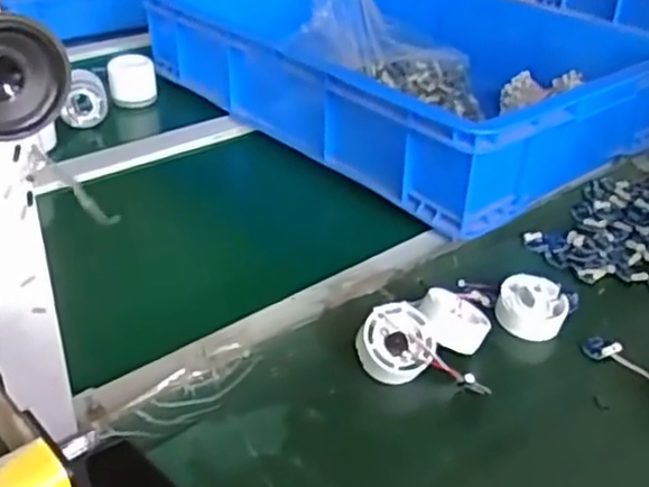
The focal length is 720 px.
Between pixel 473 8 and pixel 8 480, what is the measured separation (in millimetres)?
957

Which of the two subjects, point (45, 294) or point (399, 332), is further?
point (399, 332)

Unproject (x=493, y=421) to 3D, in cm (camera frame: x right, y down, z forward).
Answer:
(12.1, 12.7, 51.2)

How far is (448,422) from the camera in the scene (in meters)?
0.513

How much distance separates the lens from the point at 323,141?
788mm

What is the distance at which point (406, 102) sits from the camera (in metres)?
0.672

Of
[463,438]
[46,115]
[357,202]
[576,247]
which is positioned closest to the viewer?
[46,115]

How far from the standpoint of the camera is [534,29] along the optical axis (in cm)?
97.9

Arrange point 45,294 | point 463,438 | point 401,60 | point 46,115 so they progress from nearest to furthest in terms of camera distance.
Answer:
point 46,115 < point 45,294 < point 463,438 < point 401,60

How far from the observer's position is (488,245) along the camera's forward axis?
68.0cm

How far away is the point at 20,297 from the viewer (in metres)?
0.392

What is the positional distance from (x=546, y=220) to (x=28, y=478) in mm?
562

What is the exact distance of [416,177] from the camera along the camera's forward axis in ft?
2.273

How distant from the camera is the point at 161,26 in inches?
37.38

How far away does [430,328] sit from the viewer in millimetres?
533

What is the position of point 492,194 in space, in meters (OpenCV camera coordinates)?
(0.160, -0.046, 0.681)

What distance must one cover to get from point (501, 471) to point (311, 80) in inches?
18.01

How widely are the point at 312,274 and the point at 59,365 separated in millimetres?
361

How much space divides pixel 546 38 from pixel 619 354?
0.543 metres

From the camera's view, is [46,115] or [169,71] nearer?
[46,115]

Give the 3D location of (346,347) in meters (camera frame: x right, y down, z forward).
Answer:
(0.017, 0.079, 0.547)

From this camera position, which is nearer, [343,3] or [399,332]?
[399,332]

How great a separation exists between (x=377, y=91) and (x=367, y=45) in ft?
0.752
